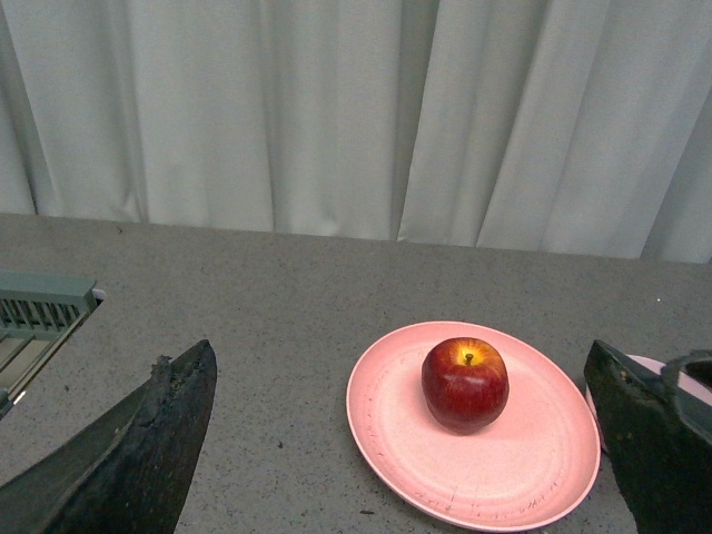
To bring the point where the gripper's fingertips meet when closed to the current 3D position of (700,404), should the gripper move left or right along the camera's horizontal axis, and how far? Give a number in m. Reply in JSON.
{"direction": "right", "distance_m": 0.050}

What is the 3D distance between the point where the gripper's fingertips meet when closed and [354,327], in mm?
438

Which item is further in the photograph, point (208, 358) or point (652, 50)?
point (652, 50)

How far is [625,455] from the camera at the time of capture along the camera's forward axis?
0.280 ft

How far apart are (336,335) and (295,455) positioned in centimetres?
16.5

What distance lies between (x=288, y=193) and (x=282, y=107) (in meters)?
0.129

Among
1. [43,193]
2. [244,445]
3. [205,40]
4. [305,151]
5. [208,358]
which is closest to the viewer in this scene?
[208,358]

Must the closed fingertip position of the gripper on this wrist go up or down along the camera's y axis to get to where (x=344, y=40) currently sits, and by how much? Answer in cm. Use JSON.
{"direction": "up", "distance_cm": 31.4}

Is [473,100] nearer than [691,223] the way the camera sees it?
Yes

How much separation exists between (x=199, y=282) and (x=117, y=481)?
564 mm

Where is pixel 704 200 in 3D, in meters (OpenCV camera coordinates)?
(0.531, -0.111, 0.668)

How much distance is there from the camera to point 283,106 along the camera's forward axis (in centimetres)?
62.2

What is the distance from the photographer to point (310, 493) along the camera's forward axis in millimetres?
360

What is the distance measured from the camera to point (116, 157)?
0.684m

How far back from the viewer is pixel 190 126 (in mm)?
637

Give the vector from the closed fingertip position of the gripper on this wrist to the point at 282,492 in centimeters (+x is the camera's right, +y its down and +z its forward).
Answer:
(-7.0, 15.9, 25.7)

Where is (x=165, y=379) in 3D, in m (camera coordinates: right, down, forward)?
(-0.035, 0.020, 0.082)

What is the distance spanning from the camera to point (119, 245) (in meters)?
0.669

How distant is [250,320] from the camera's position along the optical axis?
539mm

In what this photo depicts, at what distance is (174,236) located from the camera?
0.697 metres

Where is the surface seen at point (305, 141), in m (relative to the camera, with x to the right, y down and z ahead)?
(-0.072, -0.191, 0.643)

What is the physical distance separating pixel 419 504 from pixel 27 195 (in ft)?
2.523

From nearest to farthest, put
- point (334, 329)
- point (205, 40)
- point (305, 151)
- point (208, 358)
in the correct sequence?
point (208, 358) < point (334, 329) < point (205, 40) < point (305, 151)

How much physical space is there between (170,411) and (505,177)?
0.632m

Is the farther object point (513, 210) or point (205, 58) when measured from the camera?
point (513, 210)

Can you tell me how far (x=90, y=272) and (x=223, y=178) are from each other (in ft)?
0.749

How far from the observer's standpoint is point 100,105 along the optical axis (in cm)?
63.4
